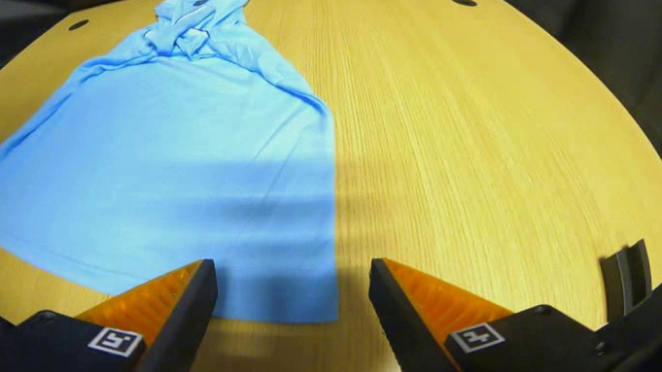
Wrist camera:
Roughly how far is the spot at pixel (242, 11) from the blue shirt seen at (180, 180) in the actual scene? Answer in inches. A rough figure will do.
Roughly 15 inches
Under 6 inches from the camera, the spot at pixel (486, 96)? Return a boolean.
False
Camera-to-blue shirt seen at (180, 180) range? Answer in inches. A rough figure will do.
Roughly 8 inches
Range to the spot at pixel (449, 206)? Answer in inches. A rough figure will do.
Roughly 8 inches
From where the camera sits, does the wooden table seen at (491, 140) lie nearer than the spot at pixel (78, 62)? Return a boolean.
True
How far back from the lens is the spot at pixel (52, 79)? Answer in inches. A rough figure will do.
Roughly 12 inches
Check if the spot at pixel (402, 97) is closer to camera than the spot at pixel (242, 11). Return a boolean.
True
Quick one: depth of the spot at pixel (105, 242)? Answer in inches. A rough figure will do.
Roughly 7 inches
